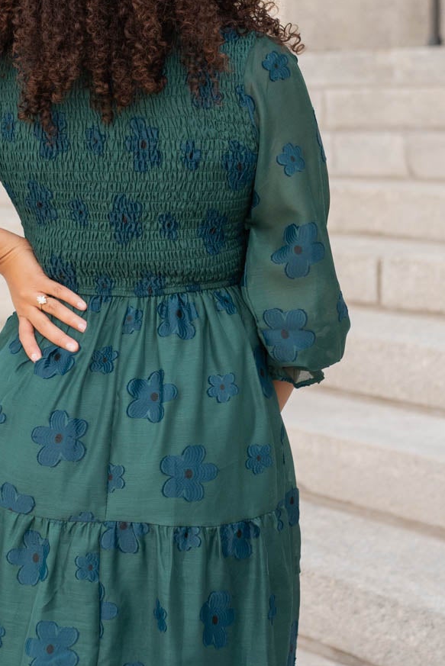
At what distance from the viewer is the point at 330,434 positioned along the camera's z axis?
13.5 feet

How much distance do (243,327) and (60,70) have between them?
427mm

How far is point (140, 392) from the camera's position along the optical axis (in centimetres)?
210

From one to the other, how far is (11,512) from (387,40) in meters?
6.54

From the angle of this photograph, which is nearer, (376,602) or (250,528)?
(250,528)

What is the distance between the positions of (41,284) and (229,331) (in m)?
0.27

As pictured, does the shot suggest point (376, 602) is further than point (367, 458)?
No

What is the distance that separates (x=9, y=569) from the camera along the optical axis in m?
2.12

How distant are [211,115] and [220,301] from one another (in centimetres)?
26

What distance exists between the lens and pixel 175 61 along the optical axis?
206cm

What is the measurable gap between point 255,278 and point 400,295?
2830 mm

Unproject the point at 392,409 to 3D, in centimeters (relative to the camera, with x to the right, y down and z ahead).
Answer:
(48, 21, 445)

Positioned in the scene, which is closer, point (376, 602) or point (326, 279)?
point (326, 279)

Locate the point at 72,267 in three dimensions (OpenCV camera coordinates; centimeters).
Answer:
(-21, -9, 218)

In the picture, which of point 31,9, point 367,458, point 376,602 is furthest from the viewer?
point 367,458

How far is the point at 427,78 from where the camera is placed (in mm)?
6779

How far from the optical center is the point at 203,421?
2.09 metres

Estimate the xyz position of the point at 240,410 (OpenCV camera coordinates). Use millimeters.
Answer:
(25, 103, 2120)

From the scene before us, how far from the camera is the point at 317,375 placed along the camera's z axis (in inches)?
89.0

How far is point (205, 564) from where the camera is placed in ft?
6.77

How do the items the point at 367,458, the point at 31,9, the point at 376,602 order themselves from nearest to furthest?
the point at 31,9 < the point at 376,602 < the point at 367,458

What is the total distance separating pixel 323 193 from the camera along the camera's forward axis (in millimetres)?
2156

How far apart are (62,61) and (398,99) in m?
4.55
